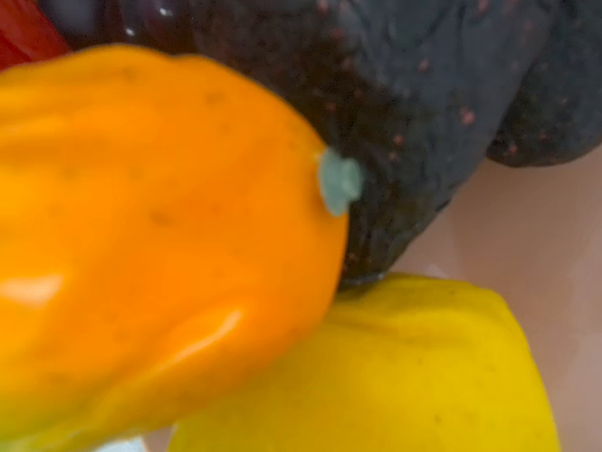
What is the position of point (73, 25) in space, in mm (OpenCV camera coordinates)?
(-54, -45, 104)

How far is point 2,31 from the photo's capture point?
0.292 feet

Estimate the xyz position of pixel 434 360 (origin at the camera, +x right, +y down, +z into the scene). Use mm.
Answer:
(22, 21, 64)

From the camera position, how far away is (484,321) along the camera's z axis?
70 mm

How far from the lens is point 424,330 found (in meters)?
0.067

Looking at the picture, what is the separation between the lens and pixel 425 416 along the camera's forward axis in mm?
60

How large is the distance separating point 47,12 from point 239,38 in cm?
7.0

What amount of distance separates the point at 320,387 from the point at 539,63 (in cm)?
7.1

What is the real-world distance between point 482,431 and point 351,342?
24 millimetres

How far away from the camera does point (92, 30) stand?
4.13 inches

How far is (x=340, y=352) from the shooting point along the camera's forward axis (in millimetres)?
66

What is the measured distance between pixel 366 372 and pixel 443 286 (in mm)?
25

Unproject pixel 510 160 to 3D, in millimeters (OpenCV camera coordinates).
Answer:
(52, -15, 93)

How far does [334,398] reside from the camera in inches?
2.47

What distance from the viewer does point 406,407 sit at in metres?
0.061

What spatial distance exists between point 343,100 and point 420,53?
12 mm

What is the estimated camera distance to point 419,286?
0.077 metres
